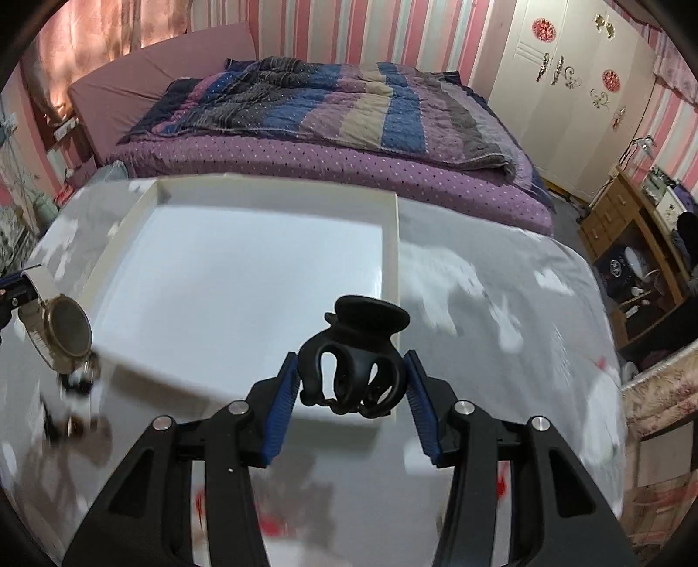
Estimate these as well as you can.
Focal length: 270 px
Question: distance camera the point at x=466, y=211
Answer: 892mm.

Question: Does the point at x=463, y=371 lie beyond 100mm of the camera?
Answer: Yes.

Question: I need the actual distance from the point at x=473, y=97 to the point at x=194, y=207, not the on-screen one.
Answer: 2194mm.

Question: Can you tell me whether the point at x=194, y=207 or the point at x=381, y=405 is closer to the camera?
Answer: The point at x=381, y=405.

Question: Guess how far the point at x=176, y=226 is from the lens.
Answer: 282mm.

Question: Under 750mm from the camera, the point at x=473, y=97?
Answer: No.

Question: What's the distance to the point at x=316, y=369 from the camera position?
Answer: 101mm.

